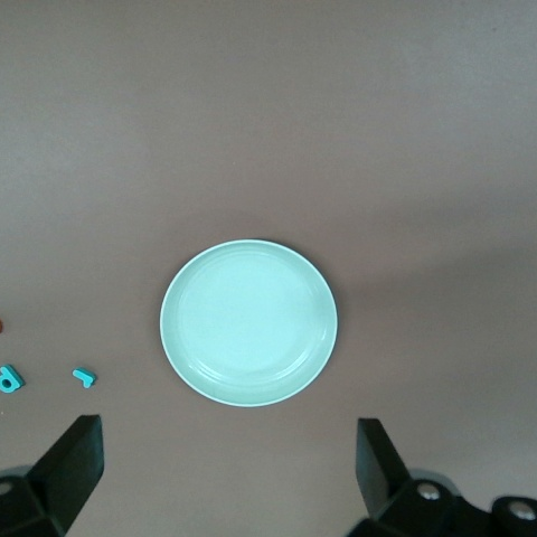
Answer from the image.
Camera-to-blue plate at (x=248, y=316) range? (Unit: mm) 505
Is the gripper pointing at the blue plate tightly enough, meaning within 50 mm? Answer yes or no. yes
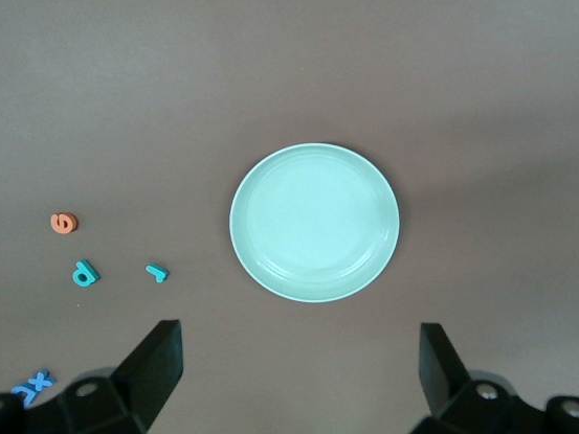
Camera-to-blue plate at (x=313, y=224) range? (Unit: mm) 496
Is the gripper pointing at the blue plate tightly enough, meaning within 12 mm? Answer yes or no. no
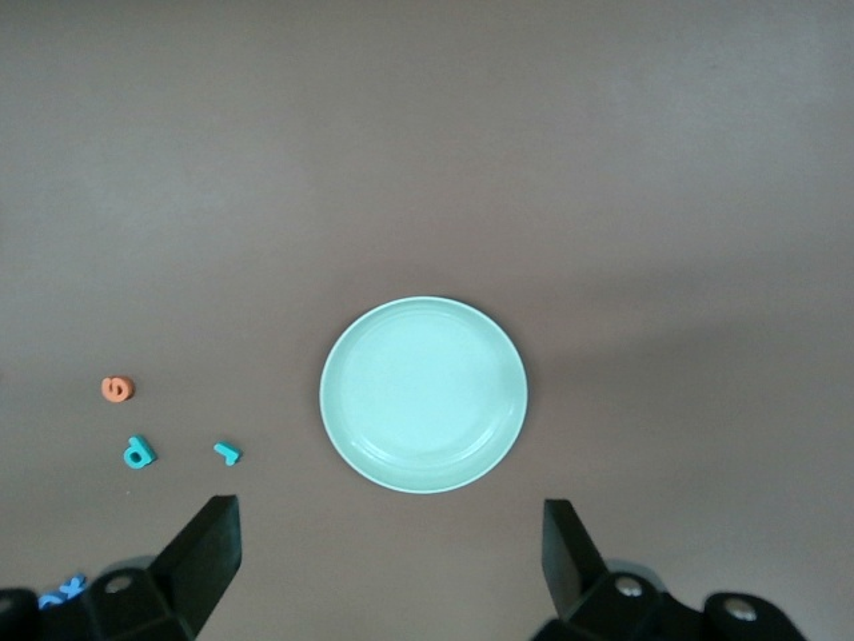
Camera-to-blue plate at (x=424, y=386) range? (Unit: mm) 515
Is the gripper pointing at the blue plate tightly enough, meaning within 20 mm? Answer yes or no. no
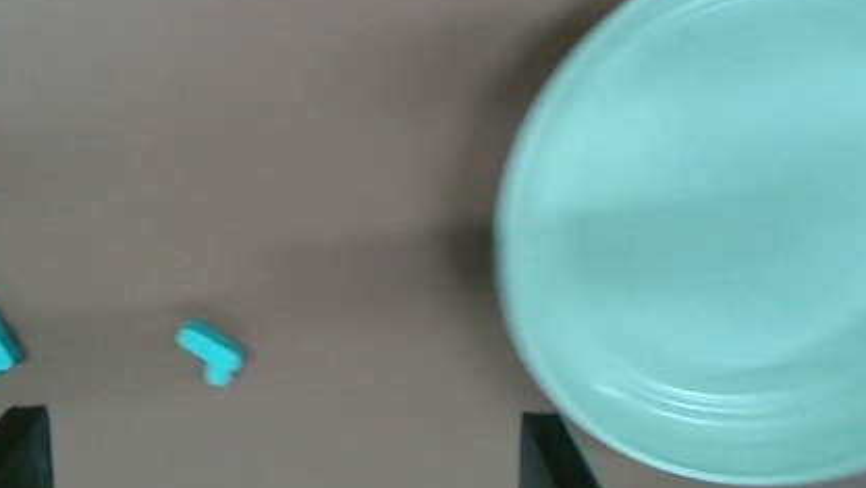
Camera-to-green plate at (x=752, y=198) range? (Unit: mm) 287
